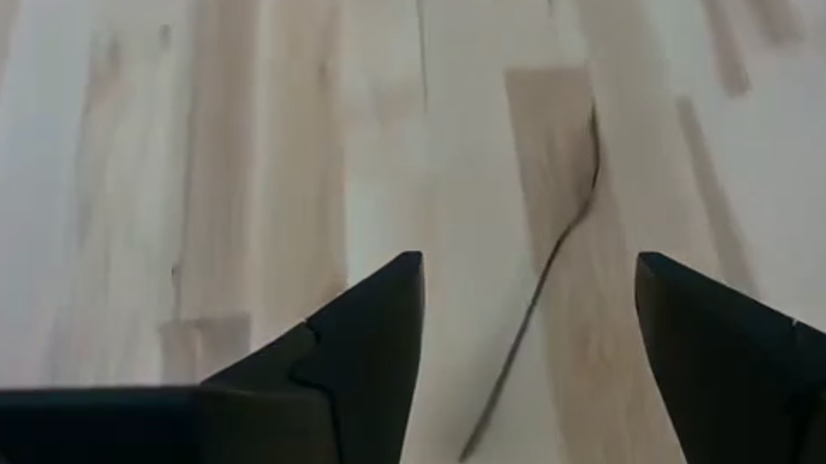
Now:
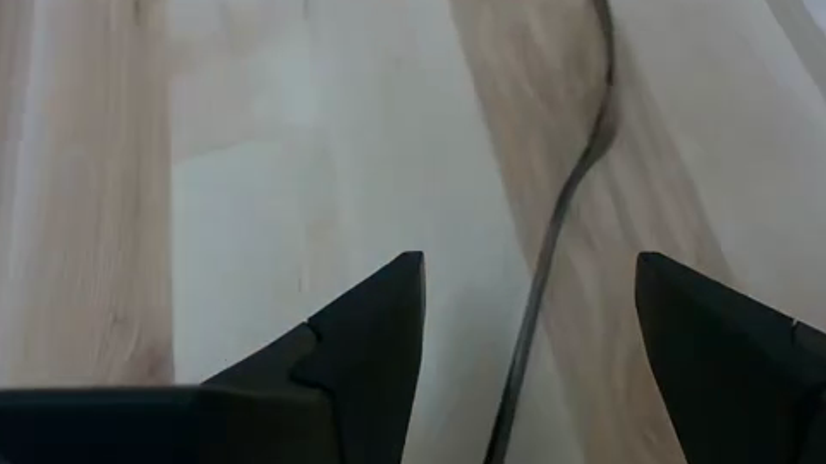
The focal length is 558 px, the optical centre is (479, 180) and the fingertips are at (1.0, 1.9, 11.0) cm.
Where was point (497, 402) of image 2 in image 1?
[498, 373]
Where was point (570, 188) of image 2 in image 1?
[563, 237]
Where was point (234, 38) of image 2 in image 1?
[381, 110]
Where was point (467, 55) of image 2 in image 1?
[517, 146]
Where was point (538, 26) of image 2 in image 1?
[558, 137]
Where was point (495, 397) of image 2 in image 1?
[498, 368]
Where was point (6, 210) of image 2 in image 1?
[250, 197]
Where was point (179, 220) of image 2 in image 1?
[350, 217]
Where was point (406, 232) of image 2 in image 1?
[472, 248]
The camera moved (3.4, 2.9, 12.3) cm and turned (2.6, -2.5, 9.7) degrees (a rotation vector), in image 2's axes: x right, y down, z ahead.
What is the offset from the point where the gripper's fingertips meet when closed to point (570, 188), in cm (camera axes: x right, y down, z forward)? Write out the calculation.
Match in image 1: (563, 237)
Lens distortion: small
With the camera's turn undone = (563, 237) rotated by (-2.6, 2.5, -9.7) degrees = (599, 246)
Disparity in y = 246 - 188 = 58 px
Pixels from centre = 246 - 180 = 66 px
Depth = (focal length · move down - pixels from centre · move ahead) / disparity = (558 · 2.9 - 66 · 12.3) / 58 = (1618.2 - 811.8) / 58 = 806.4 / 58 = 13.9 cm
Right of the camera = (x - centre x) · depth / focal length = (570 - 479) · 13.9 / 558 = 2.3 cm
Down from the camera = (y - centre y) · depth / focal length = (188 - 180) · 13.9 / 558 = 0.2 cm
Offset = (right, down, depth) - fingertips = (2.3, 0.2, 13.9) - (1.0, 1.9, 11.0) = (1.3, -1.7, 2.9) cm
Between the fingers? no
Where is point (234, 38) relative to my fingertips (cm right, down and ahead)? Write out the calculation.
Match in image 1: (381, 110)
Lens distortion: small
With the camera's turn undone = (381, 110) rotated by (-2.6, 2.5, -9.7) degrees = (398, 151)
Disparity in x = 398 - 234 = 164 px
Pixels from centre = 398 - 479 = -81 px
Depth = (focal length · move right - pixels from centre · move ahead) / disparity = (558 · 3.4 - (-81) · 12.3) / 164 = (1897.2 - (-996.3)) / 164 = 2893.5 / 164 = 17.6 cm
Right of the camera = (x - centre x) · depth / focal length = (234 - 479) · 17.6 / 558 = -7.7 cm
Down from the camera = (y - centre y) · depth / focal length = (38 - 180) · 17.6 / 558 = -4.5 cm
Offset = (right, down, depth) - fingertips = (-7.7, -4.5, 17.6) - (1.0, 1.9, 11.0) = (-8.7, -6.4, 6.6) cm
Between the fingers? no
